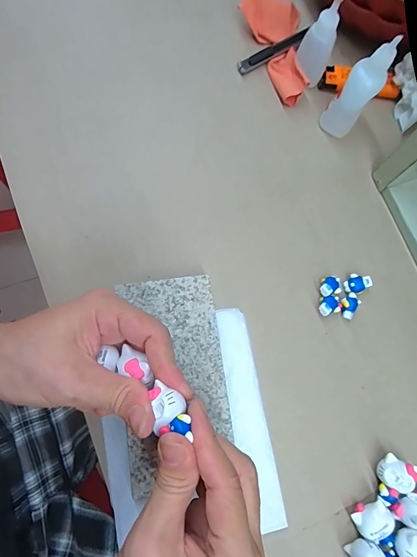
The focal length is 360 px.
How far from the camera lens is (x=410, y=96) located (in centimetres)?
33.9

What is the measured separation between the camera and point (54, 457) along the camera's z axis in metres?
0.387

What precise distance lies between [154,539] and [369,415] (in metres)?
0.203

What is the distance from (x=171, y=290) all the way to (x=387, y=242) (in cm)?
19.9

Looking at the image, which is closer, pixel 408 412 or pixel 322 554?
pixel 322 554

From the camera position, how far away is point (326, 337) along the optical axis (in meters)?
0.303

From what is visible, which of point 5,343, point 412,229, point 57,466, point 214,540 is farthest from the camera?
point 57,466

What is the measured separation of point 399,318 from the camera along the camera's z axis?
0.306m

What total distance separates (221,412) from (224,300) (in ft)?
0.289

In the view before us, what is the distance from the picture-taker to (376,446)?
0.285m

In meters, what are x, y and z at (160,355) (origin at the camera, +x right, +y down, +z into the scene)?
(-0.027, 0.042, 0.198)

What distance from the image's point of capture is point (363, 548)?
0.250 m

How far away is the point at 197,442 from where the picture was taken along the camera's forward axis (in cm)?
18.0

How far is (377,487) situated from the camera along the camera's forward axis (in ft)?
0.894

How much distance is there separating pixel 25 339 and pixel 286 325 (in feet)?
0.646

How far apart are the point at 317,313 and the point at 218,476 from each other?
0.562ft

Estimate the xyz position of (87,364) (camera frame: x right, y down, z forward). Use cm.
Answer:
(-6.4, 4.6, 19.3)

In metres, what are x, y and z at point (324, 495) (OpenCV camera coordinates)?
(0.087, 0.161, 0.268)

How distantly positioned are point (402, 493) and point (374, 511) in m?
0.027

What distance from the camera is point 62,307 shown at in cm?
20.4

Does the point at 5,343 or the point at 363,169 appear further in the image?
the point at 363,169

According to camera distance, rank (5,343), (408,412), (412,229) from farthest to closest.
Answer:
(412,229) > (408,412) > (5,343)

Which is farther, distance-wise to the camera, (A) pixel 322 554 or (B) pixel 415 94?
(B) pixel 415 94
